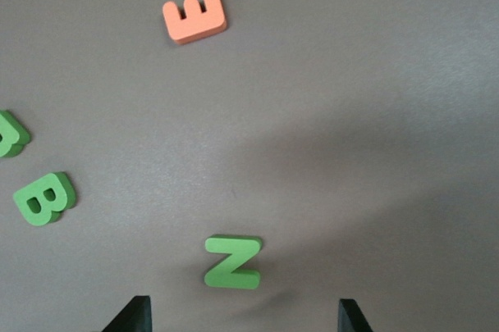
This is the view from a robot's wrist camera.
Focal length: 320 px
Operator: up/down in my cam frame to face the small green letter located at 41,202
Robot: Up
Operator: Distance and direction, both horizontal and vertical, from the gripper's aim to the orange letter located at 199,25? A rough figure will do.
Robot: 2 cm to the left, 15 cm up
Operator: The small green letter located at 41,202, left or right of the fingertips, and how much? A rough figure will do.
Robot: 12 cm to the left
Operator: would 4 cm of forward travel leave the gripper short of the orange letter located at 199,25
Robot: No
Operator: depth from camera for the small green letter located at 41,202
A rough figure will do.
Robot: 19 cm
